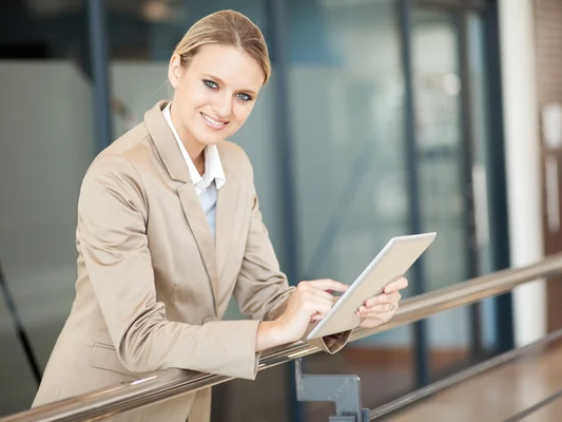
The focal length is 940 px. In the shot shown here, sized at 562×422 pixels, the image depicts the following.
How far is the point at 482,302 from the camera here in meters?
6.19

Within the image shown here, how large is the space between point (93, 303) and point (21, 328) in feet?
5.27

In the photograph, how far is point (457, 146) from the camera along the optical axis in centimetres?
593

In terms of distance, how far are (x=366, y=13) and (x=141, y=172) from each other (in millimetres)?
3614

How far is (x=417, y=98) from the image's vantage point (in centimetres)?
544

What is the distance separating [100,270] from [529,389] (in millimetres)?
4375

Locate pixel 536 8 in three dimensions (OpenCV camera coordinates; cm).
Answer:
(174, -138, 637)

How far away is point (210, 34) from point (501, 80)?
490cm

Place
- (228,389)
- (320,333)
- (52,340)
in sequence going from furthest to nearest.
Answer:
(228,389) > (52,340) > (320,333)

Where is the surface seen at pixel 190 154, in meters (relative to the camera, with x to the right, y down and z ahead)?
(-0.17, -0.11, 1.77)

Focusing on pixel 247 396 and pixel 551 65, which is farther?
pixel 551 65

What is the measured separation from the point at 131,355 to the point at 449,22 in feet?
15.4

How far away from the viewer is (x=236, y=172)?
186 centimetres

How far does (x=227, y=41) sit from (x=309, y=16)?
2.96 m

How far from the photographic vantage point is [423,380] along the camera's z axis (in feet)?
17.8

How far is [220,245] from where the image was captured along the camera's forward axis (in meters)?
1.78

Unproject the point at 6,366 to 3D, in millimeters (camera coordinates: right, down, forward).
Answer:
(-905, 514, 3100)

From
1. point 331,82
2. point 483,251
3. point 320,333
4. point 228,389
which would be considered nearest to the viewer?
point 320,333

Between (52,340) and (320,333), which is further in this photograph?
(52,340)

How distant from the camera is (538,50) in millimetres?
6411

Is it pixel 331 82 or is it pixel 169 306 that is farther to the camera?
pixel 331 82

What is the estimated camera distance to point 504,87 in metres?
6.29

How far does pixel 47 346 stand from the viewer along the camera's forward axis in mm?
3261
